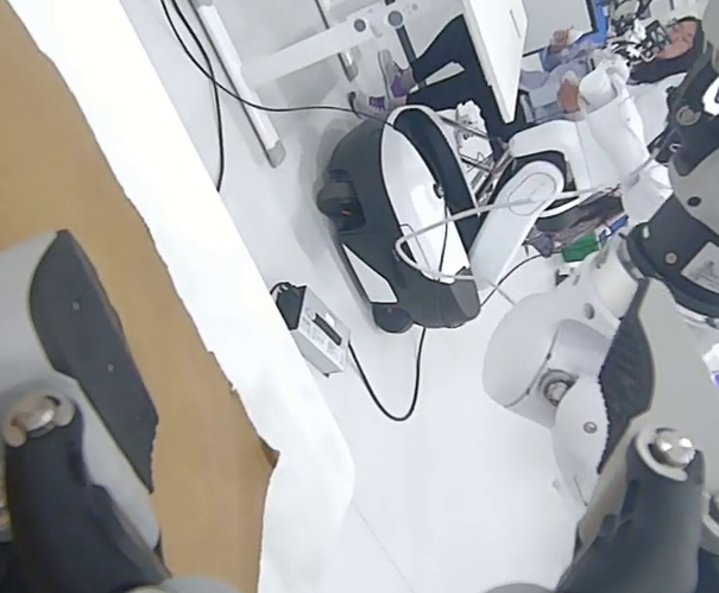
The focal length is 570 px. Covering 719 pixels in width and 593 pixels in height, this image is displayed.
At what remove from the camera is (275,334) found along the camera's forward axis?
462 millimetres

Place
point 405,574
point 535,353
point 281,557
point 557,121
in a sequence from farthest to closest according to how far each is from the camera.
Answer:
point 405,574, point 557,121, point 281,557, point 535,353

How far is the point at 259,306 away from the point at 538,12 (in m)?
2.611

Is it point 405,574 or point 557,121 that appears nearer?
point 557,121

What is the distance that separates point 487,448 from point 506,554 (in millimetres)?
473

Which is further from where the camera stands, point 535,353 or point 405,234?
point 405,234

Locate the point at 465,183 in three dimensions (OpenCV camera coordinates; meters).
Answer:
(0.378, -0.402, 2.010)

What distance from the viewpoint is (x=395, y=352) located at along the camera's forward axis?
2060mm

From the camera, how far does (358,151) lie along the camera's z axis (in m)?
1.707

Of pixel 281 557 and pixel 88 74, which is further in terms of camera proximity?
pixel 281 557

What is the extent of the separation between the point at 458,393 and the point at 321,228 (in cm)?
110.9

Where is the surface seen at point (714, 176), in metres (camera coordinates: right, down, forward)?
(0.150, -0.051, 0.237)

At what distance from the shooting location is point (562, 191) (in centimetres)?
165.7

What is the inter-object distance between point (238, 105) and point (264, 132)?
10.0cm

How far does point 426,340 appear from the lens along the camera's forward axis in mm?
2305

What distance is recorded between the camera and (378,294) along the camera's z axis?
6.161 feet

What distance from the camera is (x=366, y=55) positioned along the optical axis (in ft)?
7.531

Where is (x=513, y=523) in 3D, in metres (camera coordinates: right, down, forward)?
(0.730, 1.074, 2.753)

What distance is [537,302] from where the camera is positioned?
12.96 inches

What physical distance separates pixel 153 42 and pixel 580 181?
1.183 metres

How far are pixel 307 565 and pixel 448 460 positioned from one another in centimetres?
191.9

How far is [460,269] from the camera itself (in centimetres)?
181.3

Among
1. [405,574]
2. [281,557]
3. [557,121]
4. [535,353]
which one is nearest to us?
[535,353]
